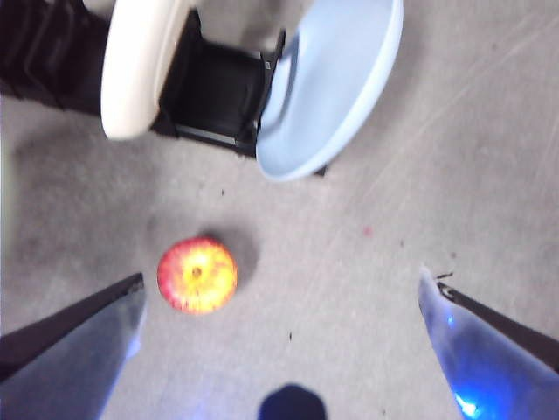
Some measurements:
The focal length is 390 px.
(1) How far apart are pixel column 157, row 360 and pixel column 79, row 137 in real space, point to point?
Options: 25 centimetres | 51 centimetres
Solution: 25 centimetres
(2) How much is the distance from pixel column 145, row 407 to pixel column 473, row 79?
Options: 11 centimetres | 49 centimetres | 18 centimetres | 29 centimetres
Solution: 49 centimetres
(3) Is pixel column 473, row 79 less than 30 centimetres from the camera?
Options: Yes | No
Solution: No
(4) Estimate depth: pixel column 157, row 360.
Options: 67 centimetres | 39 centimetres
Solution: 39 centimetres
(5) In this photo, does pixel column 79, row 137 lie less than 70 centimetres from the point the shot was taken from?
Options: Yes | No
Solution: Yes
(6) Say the depth of pixel column 145, row 407.
Options: 19 centimetres | 38 centimetres | 10 centimetres
Solution: 38 centimetres
(7) I'd like the distance from the camera to pixel column 78, row 207.
Options: 22 centimetres | 42 centimetres
Solution: 42 centimetres
